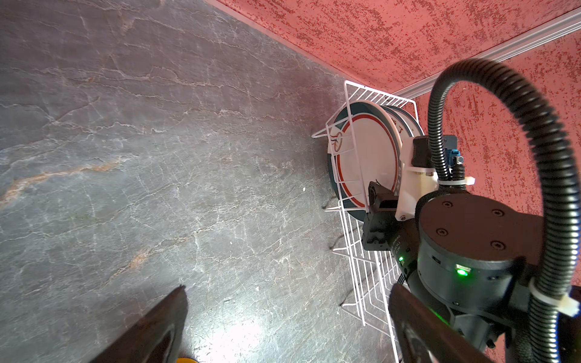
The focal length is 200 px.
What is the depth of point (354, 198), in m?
0.40
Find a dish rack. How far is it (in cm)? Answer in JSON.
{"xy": [372, 310], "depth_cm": 48.8}
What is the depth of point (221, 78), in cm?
31.8
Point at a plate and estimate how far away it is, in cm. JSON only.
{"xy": [378, 140], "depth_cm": 32.9}
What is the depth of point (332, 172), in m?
0.44
